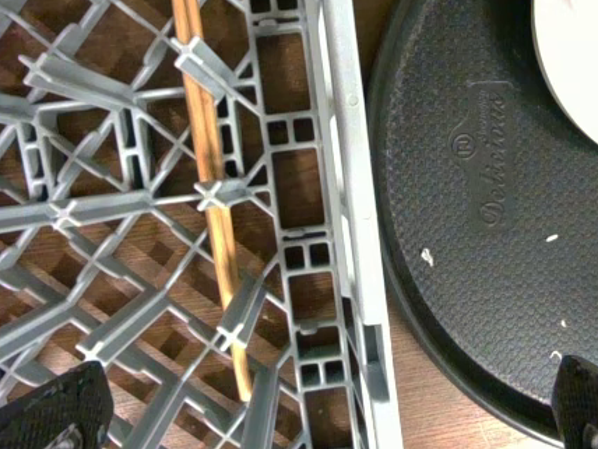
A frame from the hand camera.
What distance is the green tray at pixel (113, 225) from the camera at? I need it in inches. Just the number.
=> not in view
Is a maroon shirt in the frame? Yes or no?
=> no
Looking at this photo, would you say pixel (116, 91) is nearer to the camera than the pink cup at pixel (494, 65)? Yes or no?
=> pink cup not found
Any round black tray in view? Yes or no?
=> yes
